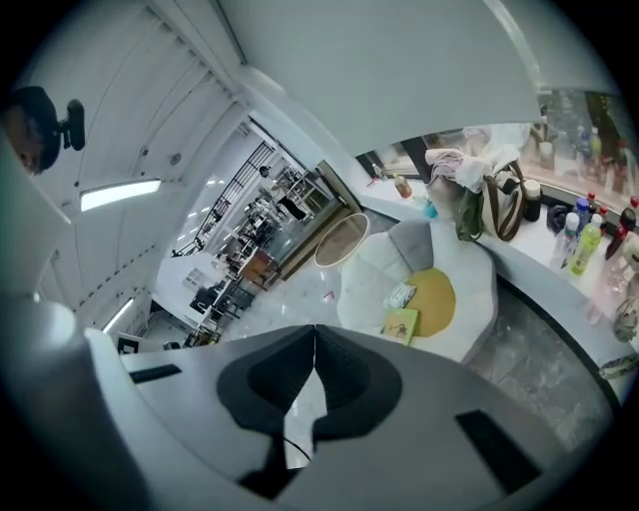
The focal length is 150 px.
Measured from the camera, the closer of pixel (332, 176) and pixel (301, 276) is pixel (332, 176).
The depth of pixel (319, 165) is 234 cm.
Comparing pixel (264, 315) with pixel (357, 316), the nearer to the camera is pixel (357, 316).
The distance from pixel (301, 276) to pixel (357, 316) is 177 cm.
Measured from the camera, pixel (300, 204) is 316 cm away.
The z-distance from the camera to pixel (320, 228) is 285 cm.
